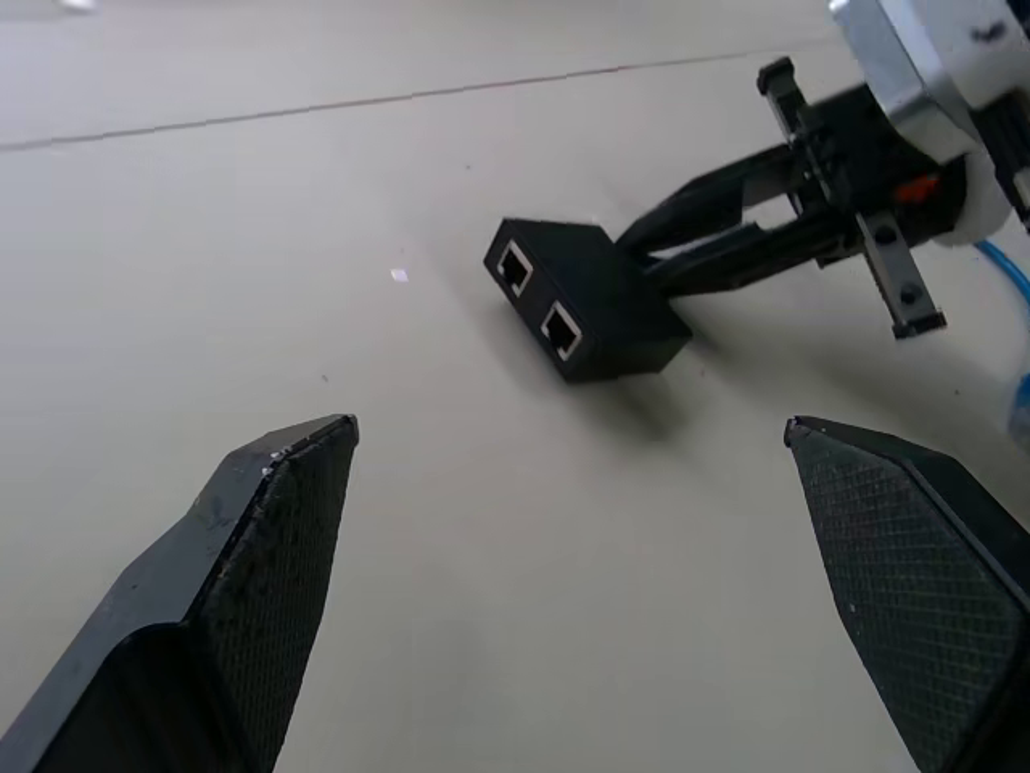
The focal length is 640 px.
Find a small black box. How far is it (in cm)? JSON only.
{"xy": [576, 290], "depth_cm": 19.0}
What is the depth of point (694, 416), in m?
0.197
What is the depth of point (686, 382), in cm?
20.5
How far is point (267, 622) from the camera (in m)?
0.068
